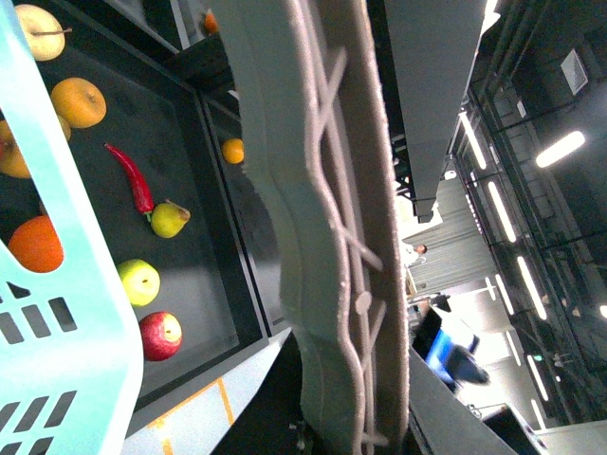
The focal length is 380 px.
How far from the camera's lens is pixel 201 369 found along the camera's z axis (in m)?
0.731

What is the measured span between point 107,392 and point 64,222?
98mm

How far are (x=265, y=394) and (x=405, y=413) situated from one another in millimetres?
24

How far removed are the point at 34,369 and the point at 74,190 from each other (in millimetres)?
119

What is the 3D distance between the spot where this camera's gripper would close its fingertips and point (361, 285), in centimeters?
3.8

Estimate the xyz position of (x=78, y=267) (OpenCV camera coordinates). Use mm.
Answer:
(-129, 21, 216)

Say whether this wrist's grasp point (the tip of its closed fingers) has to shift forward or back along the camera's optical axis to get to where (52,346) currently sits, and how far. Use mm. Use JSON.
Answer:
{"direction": "forward", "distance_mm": 131}

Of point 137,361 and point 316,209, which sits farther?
point 137,361

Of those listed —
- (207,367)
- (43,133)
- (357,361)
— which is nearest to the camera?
(357,361)

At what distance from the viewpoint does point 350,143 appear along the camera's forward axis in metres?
0.064

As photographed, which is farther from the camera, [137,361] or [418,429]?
[137,361]

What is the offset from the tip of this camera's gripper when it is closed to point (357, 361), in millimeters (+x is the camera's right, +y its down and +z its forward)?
(0, 0, -40)

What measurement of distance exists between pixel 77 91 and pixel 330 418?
696 mm

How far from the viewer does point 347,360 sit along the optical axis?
6.2 centimetres

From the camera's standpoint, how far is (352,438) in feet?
0.207

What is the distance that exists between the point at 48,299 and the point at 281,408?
0.217 meters

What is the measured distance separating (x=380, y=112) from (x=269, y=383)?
0.052 m

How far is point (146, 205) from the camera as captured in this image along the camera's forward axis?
2.386 ft

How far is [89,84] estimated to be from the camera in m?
0.626

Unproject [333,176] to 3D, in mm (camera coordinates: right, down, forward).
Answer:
(5, -9, 63)

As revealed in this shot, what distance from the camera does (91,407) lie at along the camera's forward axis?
8.07 inches

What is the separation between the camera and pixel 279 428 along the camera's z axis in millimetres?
60

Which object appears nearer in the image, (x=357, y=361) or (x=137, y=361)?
(x=357, y=361)

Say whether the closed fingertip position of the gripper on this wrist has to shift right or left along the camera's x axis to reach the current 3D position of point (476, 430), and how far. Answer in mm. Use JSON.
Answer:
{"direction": "right", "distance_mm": 20}

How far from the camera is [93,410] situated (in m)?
0.202

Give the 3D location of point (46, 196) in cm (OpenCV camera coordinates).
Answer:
(-13.9, -1.9, 20.4)

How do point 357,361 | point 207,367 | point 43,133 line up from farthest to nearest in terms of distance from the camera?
point 207,367
point 43,133
point 357,361
